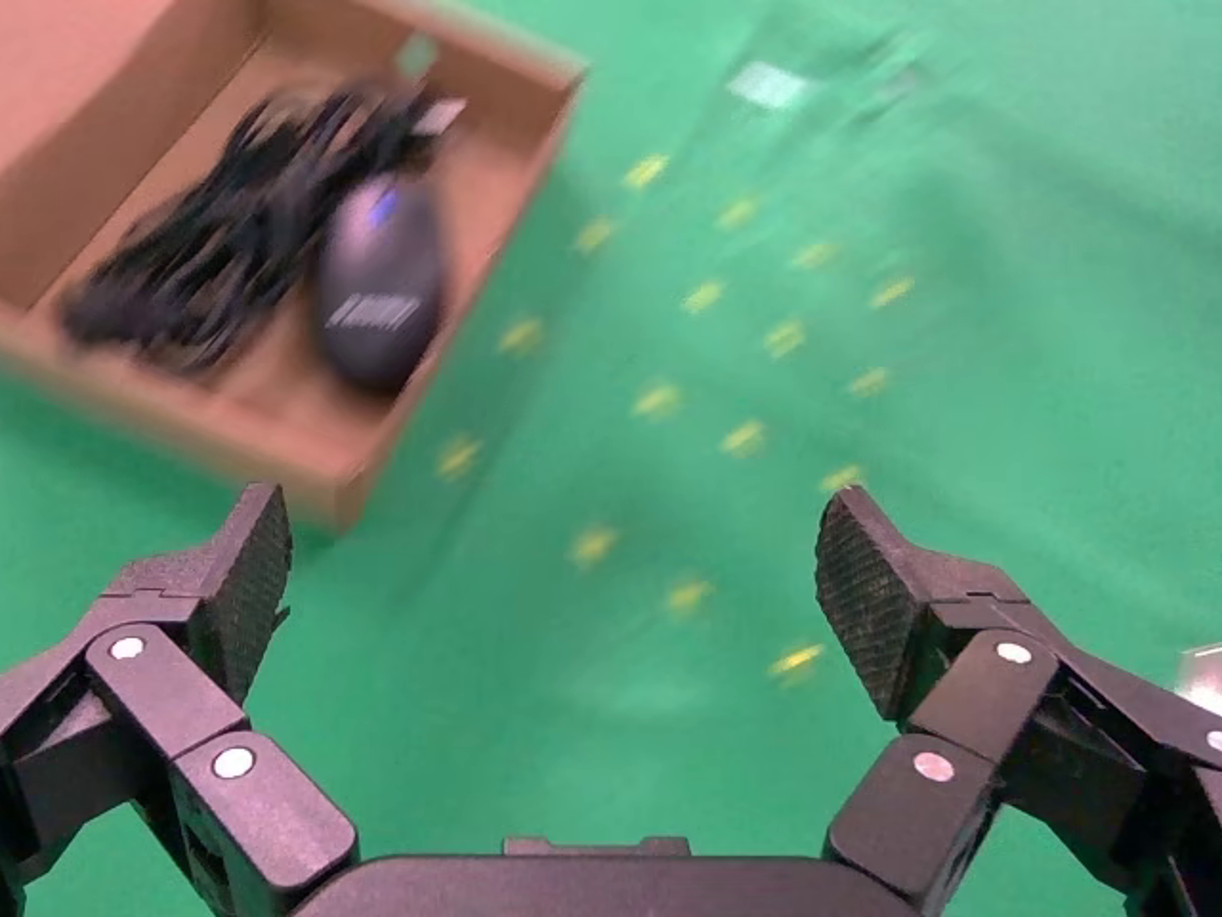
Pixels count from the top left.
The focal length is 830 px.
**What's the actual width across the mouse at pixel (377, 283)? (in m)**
0.05 meters

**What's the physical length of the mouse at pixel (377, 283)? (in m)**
0.09 meters

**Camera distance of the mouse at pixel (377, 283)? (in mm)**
329 millimeters

